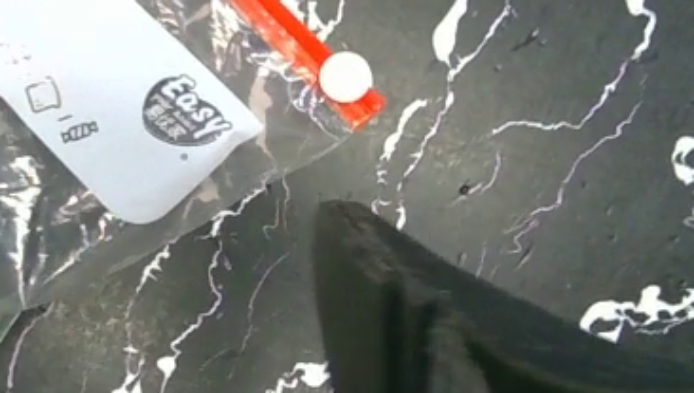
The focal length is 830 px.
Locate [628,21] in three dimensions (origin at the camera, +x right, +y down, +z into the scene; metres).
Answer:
(0.102, -0.066, 0.329)

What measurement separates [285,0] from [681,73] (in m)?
0.149

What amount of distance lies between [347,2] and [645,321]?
0.534 feet

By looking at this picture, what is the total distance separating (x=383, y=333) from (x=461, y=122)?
24.0 centimetres

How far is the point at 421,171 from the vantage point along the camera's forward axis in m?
0.323

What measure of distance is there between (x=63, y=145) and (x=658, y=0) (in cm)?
22.7

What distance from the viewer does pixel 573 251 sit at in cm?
33.4

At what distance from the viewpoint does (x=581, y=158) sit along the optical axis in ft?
1.086

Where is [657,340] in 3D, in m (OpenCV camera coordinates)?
(0.112, 0.052, 0.341)

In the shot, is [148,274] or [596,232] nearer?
[148,274]

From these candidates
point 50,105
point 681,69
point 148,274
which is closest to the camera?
point 50,105

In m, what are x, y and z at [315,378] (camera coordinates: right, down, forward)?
(-0.014, 0.069, 0.325)

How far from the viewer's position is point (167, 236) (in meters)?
0.306

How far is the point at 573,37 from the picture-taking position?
0.326 metres

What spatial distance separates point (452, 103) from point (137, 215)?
0.440 ft

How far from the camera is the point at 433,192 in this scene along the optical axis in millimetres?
324

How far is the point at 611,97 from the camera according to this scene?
1.084 ft

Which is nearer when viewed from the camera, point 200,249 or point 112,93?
point 112,93

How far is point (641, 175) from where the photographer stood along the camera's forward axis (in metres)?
0.335

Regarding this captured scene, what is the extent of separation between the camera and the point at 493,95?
324mm

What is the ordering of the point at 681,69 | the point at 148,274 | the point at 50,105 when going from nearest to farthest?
the point at 50,105 → the point at 148,274 → the point at 681,69

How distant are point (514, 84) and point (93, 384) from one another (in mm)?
197

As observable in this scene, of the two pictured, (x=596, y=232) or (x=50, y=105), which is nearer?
(x=50, y=105)
